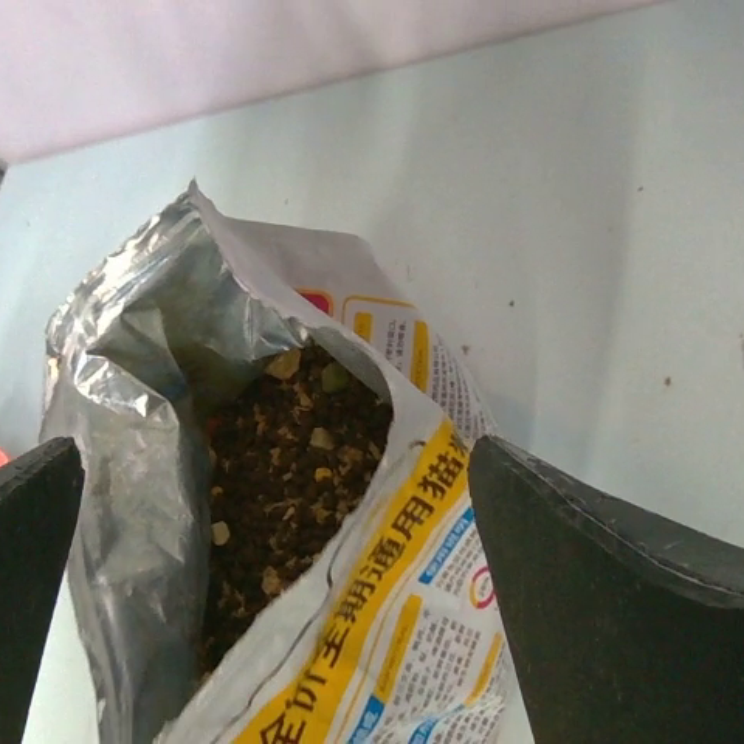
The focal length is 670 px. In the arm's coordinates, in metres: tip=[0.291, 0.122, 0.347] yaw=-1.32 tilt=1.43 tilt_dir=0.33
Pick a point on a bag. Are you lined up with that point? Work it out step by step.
Bag: pixel (369, 657)
Spot straight below the gripper: (426, 560)
Offset right in the image ≈ -0.025 m
Offset up in the image ≈ -0.030 m
Image right, in the arm's axes = (cos(yaw), sin(yaw)) = (cos(-1.32), sin(-1.32)) = (0.248, -0.969)
Image up, in the arm's axes = (-sin(yaw), cos(yaw)) = (0.969, 0.248)
Move = offset right × image right + offset up × image up = -0.025 × (0.248, -0.969) + (-0.030) × (0.969, 0.248) = (-0.035, 0.017) m
Goal = tip + move = (0.291, 0.122) + (-0.035, 0.017) = (0.256, 0.139) m
Distance to move = √((-0.035)² + 0.017²) = 0.039 m
Lined up (within 0.02 m)? 0.039 ≥ 0.02, so no
